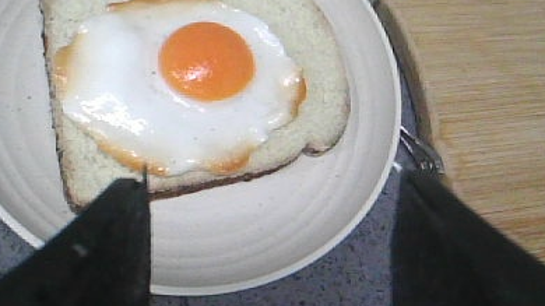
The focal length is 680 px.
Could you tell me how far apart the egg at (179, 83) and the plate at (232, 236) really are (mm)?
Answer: Best guess: 68 mm.
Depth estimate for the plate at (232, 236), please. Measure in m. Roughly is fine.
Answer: Roughly 0.29 m.
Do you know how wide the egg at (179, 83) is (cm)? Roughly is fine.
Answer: Roughly 9 cm.
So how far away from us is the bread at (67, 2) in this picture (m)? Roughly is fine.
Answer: Estimated at 0.30 m.
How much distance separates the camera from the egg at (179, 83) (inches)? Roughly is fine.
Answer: It's about 11 in away.
